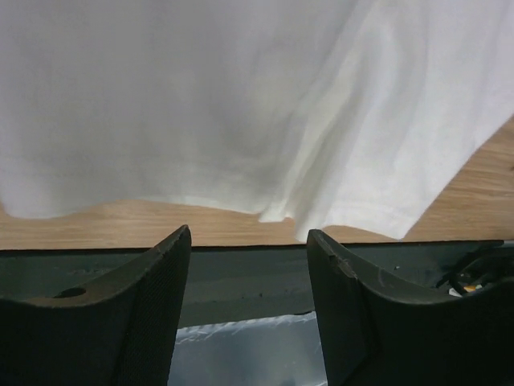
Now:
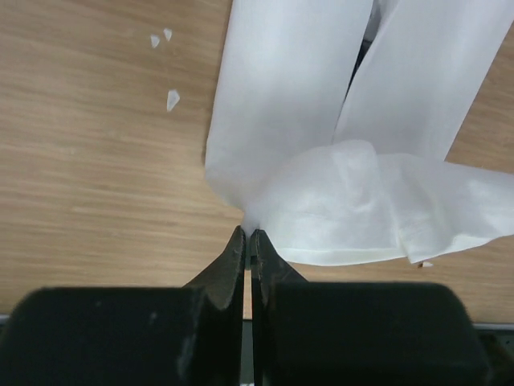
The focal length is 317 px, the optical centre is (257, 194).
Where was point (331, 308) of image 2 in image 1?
on the gripper
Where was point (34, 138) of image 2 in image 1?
out of view
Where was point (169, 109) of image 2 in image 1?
out of view
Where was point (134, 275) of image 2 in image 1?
out of view
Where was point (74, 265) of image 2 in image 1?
out of view
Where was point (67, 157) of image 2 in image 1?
out of view
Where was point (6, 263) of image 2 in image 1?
out of view
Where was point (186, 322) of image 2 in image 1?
on the gripper
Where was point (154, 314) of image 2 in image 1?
on the gripper
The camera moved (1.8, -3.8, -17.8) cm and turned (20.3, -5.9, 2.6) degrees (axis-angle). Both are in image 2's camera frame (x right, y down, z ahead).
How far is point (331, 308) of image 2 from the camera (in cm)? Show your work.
Same point in image 1: it moves with the camera, so can't triangulate
Estimated depth ≈ 3.2 cm
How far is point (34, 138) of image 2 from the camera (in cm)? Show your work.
Same point in image 1: out of view, so can't triangulate
Estimated depth ≈ 22.9 cm
